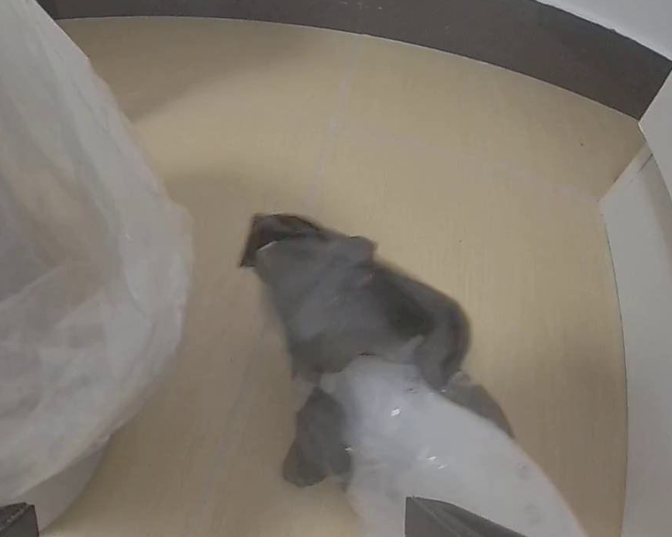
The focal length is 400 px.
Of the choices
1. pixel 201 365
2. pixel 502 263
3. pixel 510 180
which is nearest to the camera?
pixel 201 365

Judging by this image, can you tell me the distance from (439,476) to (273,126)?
0.30 meters

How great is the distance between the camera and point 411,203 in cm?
31.8

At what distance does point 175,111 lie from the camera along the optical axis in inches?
13.64

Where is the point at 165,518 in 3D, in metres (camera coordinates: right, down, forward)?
(-0.083, 0.132, 0.172)

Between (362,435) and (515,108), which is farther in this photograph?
(515,108)

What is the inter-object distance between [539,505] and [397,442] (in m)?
0.06

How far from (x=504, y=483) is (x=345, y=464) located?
6.6 centimetres

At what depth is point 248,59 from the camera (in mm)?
409

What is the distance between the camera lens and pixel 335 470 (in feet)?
0.56

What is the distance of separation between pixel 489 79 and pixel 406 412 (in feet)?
1.40

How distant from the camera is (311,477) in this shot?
19.0 cm

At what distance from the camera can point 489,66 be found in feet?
1.54

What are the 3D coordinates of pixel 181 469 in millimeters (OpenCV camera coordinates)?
(-79, 109, 188)

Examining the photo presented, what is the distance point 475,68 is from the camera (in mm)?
460

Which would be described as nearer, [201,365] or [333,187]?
[201,365]

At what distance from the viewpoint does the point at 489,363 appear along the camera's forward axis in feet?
0.84

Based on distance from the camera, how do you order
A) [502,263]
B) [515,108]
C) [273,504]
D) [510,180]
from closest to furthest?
1. [273,504]
2. [502,263]
3. [510,180]
4. [515,108]

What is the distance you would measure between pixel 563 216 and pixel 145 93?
1.330 feet

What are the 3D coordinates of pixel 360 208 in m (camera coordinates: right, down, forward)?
(0.019, -0.045, 0.307)

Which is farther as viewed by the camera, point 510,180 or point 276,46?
point 276,46

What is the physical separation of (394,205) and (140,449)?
0.24m

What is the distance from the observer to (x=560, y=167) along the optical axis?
1.246 ft
